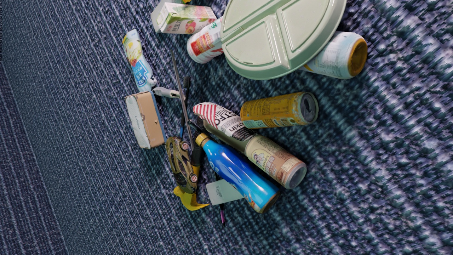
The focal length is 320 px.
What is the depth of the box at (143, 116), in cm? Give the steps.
Edges: (137, 93), (153, 147)
True size parallel to the image plane: about 17.0 cm
Size in the image = sqrt((153 - 137)^2 + (147 - 93)^2) = 56 px
Depth = focal length * true size / size in the image = 320 * 17.0 / 56 = 97.1 cm
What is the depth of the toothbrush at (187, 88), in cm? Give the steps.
Edges: (187, 76), (182, 139)
True size parallel to the image plane: about 16.8 cm
Size in the image = sqrt((187 - 182)^2 + (139 - 76)^2) = 63 px
Depth = focal length * true size / size in the image = 320 * 16.8 / 63 = 85.3 cm
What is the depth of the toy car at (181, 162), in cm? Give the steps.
Edges: (174, 136), (189, 193)
True size parallel to the image plane: about 15.3 cm
Size in the image = sqrt((189 - 174)^2 + (193 - 136)^2) = 59 px
Depth = focal length * true size / size in the image = 320 * 15.3 / 59 = 83.0 cm
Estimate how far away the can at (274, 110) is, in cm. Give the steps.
Edges: (239, 113), (318, 107)
True size parallel to the image plane: about 14.7 cm
Size in the image = sqrt((318 - 239)^2 + (113 - 107)^2) = 79 px
Depth = focal length * true size / size in the image = 320 * 14.7 / 79 = 59.5 cm
